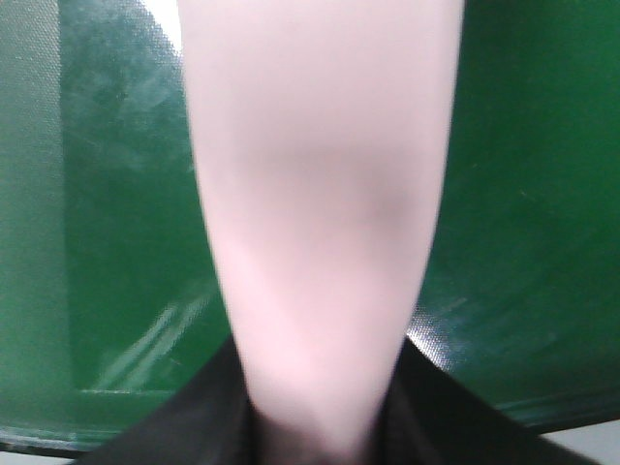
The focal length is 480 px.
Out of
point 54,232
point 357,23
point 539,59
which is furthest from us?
point 54,232

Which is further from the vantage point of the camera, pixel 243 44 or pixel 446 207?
pixel 446 207

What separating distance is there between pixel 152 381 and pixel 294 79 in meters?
0.195

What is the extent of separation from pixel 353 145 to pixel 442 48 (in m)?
0.022

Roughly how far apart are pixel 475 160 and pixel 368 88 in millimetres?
130

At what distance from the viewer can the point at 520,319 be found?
7.98 inches

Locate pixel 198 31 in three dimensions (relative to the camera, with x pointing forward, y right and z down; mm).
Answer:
(70, -17, -27)

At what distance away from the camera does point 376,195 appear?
0.245 ft

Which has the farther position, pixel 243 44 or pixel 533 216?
pixel 533 216

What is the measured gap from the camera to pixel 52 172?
198 millimetres

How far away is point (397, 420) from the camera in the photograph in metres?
0.073

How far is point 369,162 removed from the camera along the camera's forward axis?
7.3 cm

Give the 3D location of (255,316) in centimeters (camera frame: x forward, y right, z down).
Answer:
(7.8, -0.9, 1.6)

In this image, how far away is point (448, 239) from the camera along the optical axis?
196 millimetres

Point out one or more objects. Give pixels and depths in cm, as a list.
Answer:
- broom handle (320, 222): 7.4 cm

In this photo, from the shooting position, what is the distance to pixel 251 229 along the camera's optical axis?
0.075 metres

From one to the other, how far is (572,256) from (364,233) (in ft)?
0.501

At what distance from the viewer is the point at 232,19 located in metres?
0.067
